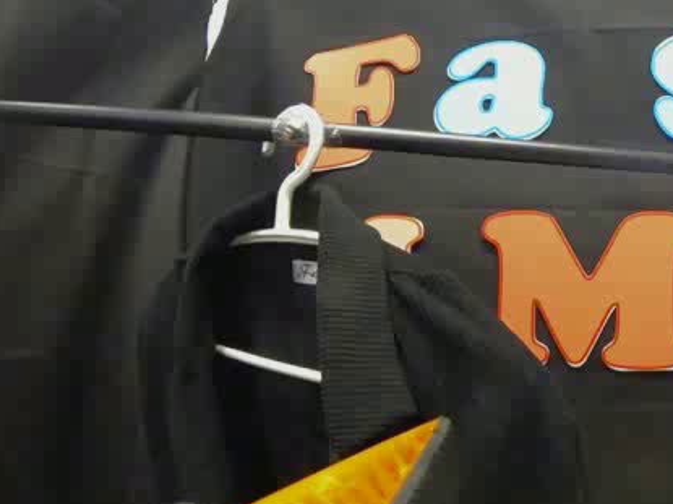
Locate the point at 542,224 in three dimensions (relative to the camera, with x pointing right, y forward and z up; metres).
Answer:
(0.361, 0.861, 0.053)

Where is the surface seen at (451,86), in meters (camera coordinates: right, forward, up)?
(0.228, 1.024, 0.393)

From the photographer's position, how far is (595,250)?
2.658ft

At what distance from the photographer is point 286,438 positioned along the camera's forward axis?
15.12 inches

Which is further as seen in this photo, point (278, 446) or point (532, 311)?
point (532, 311)

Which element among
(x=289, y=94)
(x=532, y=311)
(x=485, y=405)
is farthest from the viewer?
(x=289, y=94)

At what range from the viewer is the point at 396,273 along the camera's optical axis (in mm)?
281

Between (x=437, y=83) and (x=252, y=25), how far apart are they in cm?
66.5

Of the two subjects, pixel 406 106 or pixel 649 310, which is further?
pixel 406 106

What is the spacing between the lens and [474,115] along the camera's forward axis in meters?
0.98

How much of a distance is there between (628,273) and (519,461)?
68.0 centimetres

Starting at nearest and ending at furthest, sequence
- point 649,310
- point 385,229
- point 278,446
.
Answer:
1. point 278,446
2. point 649,310
3. point 385,229

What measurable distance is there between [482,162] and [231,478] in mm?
786

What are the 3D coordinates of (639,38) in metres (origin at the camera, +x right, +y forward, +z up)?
(0.582, 0.826, 0.493)

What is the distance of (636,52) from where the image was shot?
2.709ft

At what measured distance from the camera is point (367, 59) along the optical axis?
45.36 inches

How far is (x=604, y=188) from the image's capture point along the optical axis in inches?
32.09

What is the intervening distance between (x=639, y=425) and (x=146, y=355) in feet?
2.54

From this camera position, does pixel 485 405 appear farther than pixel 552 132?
No

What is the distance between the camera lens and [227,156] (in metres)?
1.24

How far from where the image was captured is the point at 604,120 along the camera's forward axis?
841mm

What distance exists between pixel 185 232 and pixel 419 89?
682 millimetres

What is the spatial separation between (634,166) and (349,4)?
3.643ft
